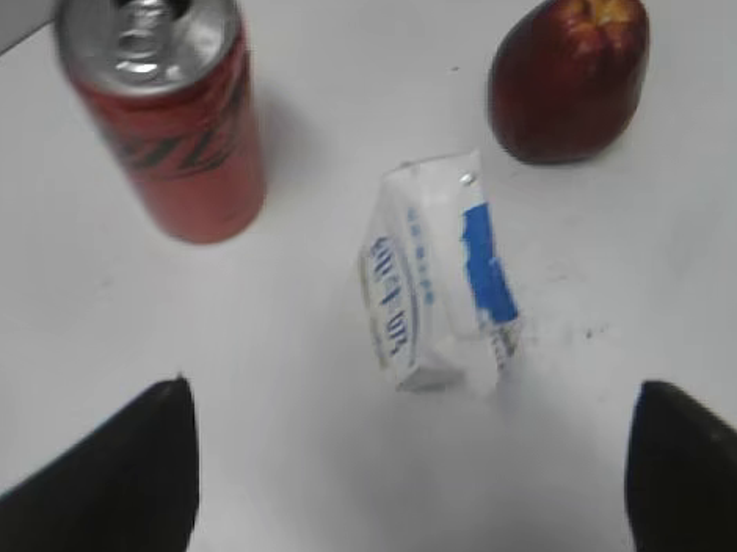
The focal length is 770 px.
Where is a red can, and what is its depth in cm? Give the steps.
Position in the image: (149, 30)
Edge pixels: (100, 126), (249, 52)
Size in the image = sqrt((249 - 100)**2 + (126 - 52)**2) = 166 px
Real size ~ 4.8 cm
Distance from the camera = focal length * real size / size in the image = 770 * 4.8 / 166 = 22.3 cm
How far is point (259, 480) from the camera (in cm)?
29.2
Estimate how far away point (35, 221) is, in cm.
30.9
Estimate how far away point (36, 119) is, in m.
0.323
